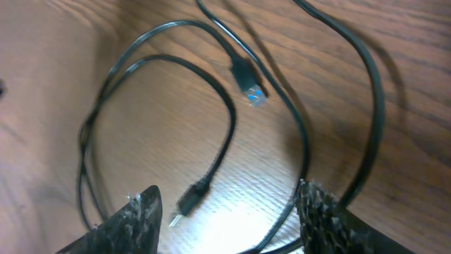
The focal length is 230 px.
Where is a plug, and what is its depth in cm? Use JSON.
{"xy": [243, 71], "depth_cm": 18.2}
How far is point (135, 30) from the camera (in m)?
0.252
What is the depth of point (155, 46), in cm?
23.5
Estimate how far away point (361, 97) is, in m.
0.148
